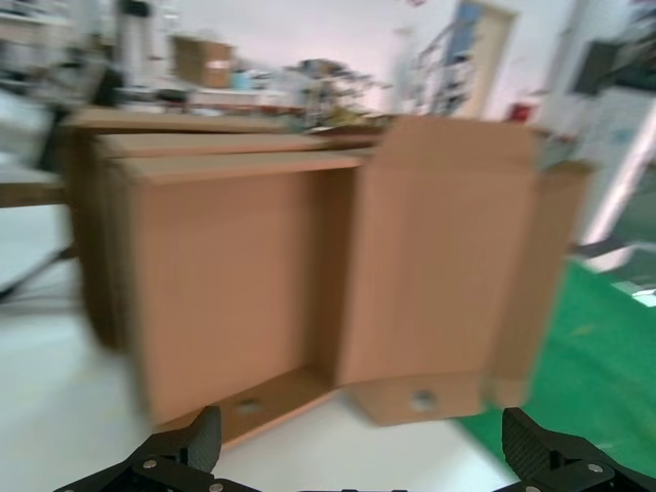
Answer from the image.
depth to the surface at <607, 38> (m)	5.8
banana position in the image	Not in frame.
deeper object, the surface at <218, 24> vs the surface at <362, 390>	surface at <218, 24>
